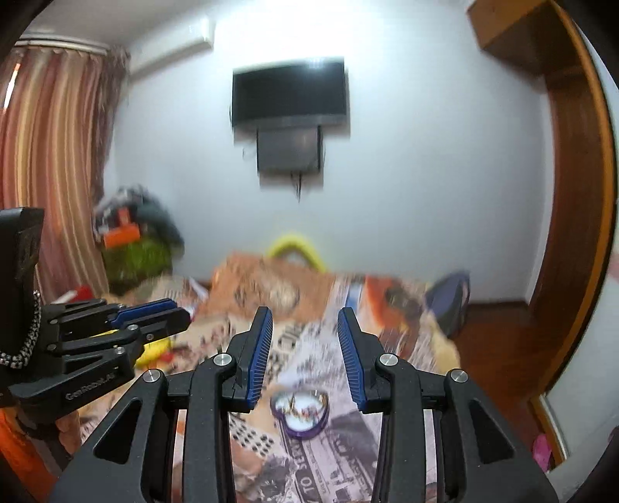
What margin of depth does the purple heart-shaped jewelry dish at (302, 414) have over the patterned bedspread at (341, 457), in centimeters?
7.6 cm behind.
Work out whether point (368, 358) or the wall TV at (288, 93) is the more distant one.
The wall TV at (288, 93) is further away.
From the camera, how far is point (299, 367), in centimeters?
That's 45.5 cm.
